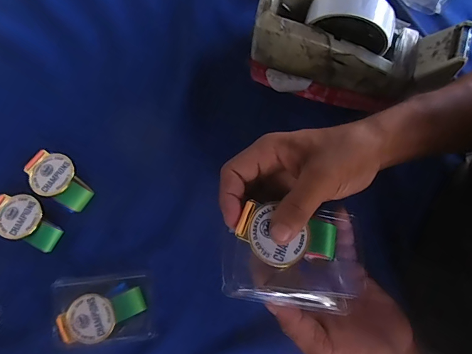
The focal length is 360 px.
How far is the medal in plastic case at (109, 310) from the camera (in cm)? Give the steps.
Edges: (53, 310), (151, 310)
Real span: about 10.3 cm
Span in the image = 151 - 53 = 98 px
Distance from the camera = focal length * real span / span in the image = 360 * 10.3 / 98 = 37.8 cm
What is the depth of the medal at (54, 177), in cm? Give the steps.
Edges: (32, 157), (84, 208)
Real span: about 8.2 cm
Span in the image = sqrt((84 - 32)^2 + (208 - 157)^2) = 73 px
Distance from the camera = focal length * real span / span in the image = 360 * 8.2 / 73 = 40.4 cm
